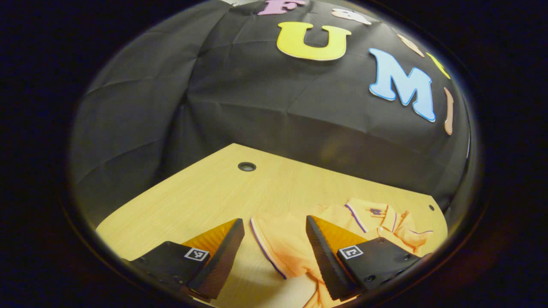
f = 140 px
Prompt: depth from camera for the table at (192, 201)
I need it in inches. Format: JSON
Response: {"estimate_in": 9.7}

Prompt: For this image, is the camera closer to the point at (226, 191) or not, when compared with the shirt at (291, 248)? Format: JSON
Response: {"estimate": false}

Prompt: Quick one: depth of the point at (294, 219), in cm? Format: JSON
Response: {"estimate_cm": 25.4}

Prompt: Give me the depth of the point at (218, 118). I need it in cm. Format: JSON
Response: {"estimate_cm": 60.2}

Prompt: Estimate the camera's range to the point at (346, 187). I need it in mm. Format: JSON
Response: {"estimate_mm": 402}

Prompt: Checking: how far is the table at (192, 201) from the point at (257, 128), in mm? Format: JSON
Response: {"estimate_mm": 415}

